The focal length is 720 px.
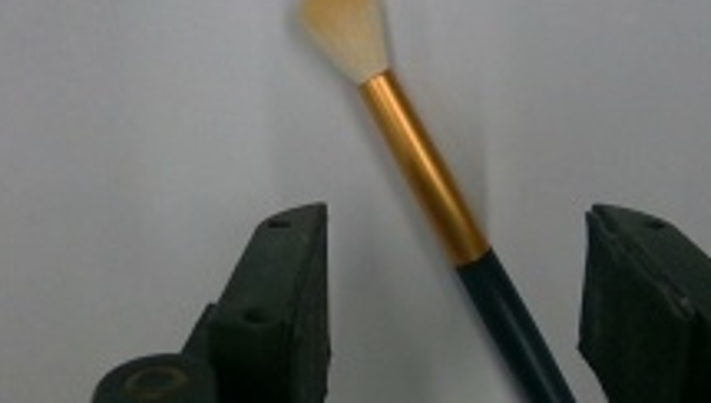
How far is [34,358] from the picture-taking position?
125 mm

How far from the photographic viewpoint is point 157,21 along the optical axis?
0.389ft

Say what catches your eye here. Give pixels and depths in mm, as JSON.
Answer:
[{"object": "handle", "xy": [524, 345], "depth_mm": 124}, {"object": "small brush", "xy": [424, 160], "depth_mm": 118}]

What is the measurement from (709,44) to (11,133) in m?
0.120

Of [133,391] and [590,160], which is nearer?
[133,391]

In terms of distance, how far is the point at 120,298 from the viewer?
124mm

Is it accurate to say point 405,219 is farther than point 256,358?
Yes

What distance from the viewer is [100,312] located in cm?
12.5

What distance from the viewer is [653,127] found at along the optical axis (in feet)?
0.413

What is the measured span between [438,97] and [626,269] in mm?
55

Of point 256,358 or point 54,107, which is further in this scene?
point 54,107

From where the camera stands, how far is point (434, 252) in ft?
0.416

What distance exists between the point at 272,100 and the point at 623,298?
0.068 meters

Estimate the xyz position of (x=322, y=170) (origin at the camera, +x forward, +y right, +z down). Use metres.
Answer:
(0.124, -0.005, -0.005)

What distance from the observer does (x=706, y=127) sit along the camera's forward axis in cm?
12.7

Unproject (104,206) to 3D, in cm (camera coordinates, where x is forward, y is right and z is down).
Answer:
(12.2, -4.2, 0.1)

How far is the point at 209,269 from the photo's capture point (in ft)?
0.409

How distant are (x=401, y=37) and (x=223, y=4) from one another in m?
0.030
